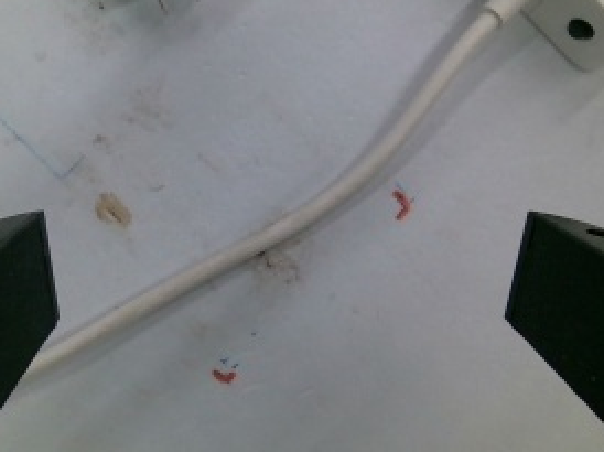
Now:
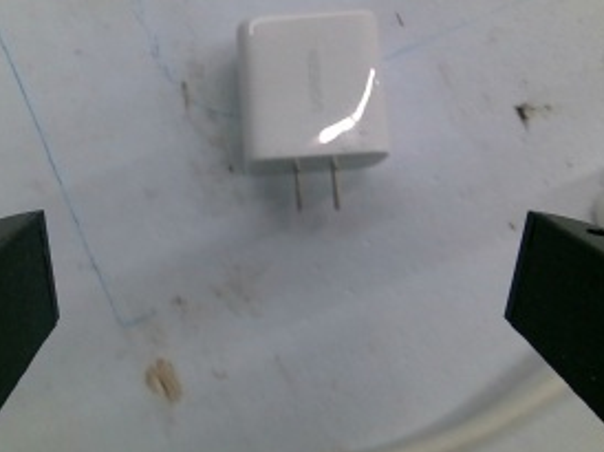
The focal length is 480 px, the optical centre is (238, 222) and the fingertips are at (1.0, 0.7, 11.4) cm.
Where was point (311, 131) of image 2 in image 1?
out of view
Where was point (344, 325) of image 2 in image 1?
[248, 106]
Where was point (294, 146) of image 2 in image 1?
out of view
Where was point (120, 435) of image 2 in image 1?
[93, 267]
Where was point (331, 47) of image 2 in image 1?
out of view
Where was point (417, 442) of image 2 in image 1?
[341, 179]
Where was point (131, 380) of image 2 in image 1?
[85, 220]
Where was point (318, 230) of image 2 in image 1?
[196, 31]
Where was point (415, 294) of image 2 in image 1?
[301, 56]
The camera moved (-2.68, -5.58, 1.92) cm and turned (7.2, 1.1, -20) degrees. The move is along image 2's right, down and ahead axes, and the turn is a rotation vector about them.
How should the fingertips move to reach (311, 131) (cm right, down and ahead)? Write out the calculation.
Match in image 1: out of view, so can't triangulate
Estimated depth ≈ 15.2 cm
Right of the camera = (x - centre x) × depth / focal length = (311 - 238) × 15.2 / 480 = 2.3 cm
Down from the camera = (y - centre y) × depth / focal length = (131 - 222) × 15.2 / 480 = -2.9 cm
Offset = (right, down, depth) - fingertips = (2.3, -2.9, 15.2) - (1.0, 0.7, 11.4) = (1.3, -3.6, 3.8) cm
Would the fingertips close on that exact spot? no
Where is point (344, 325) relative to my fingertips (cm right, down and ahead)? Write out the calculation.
Match in image 1: (248, 106)
Lens distortion: small
Corrected for the turn = (248, 106) rotated by (-7.2, -1.1, 20) degrees = (267, 176)
Parallax in y = 176 - 325 = -149 px
Pixels from centre = 176 - 222 = -46 px
Depth = (focal length × move down - pixels from centre × move ahead) / parallax = (480 × (-5.58) - (-46) × 1.92) / (-149) = (-2678.4 - (-88.32)) / (-149) = -2590.08 / (-149) = 17.4 cm
Right of the camera = (x - centre x) × depth / focal length = (344 - 238) × 17.4 / 480 = 3.8 cm
Down from the camera = (y - centre y) × depth / focal length = (325 - 222) × 17.4 / 480 = 3.7 cm
Offset = (right, down, depth) - fingertips = (3.8, 3.7, 17.4) - (1.0, 0.7, 11.4) = (2.8, 3.0, 6.0) cm
Would the fingertips close on that exact spot? no
